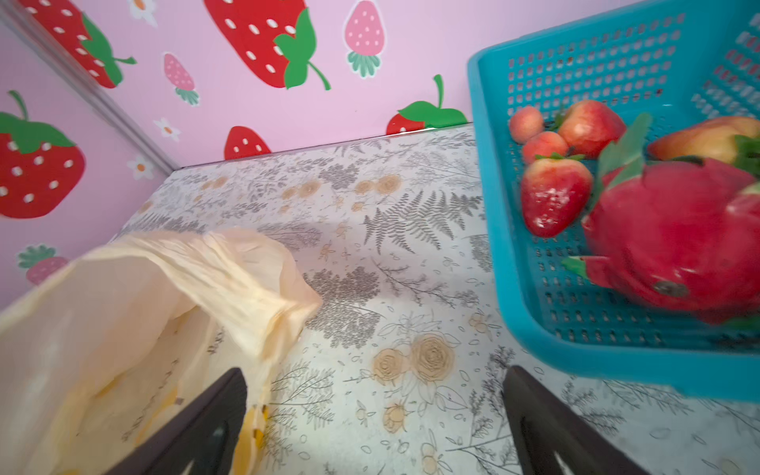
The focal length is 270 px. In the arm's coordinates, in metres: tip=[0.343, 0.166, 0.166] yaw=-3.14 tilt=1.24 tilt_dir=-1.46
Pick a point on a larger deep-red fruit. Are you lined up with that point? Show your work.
Larger deep-red fruit: at (675, 238)
Where the gripper would land if lowered vertically: (437, 444)
Offset right in the picture ≈ 0.164 m
Offset up in the picture ≈ 0.073 m
Picture right, in the arm's axes = (cos(yaw), sin(yaw)) = (cos(-3.14), sin(-3.14)) = (-1.000, -0.002)
Picture up, in the arm's axes = (-sin(yaw), cos(yaw)) = (0.002, -1.000)
Move = offset right × picture right + offset up × picture up = 0.164 × (-1.000, -0.002) + 0.073 × (0.002, -1.000) = (-0.164, -0.073) m
Goal = tip + move = (0.343, 0.166) + (-0.164, -0.073) = (0.179, 0.093) m
Distance to move = √((-0.164)² + (-0.073)²) = 0.180 m
Lined up (within 0.02 m)? 0.180 ≥ 0.02, so no
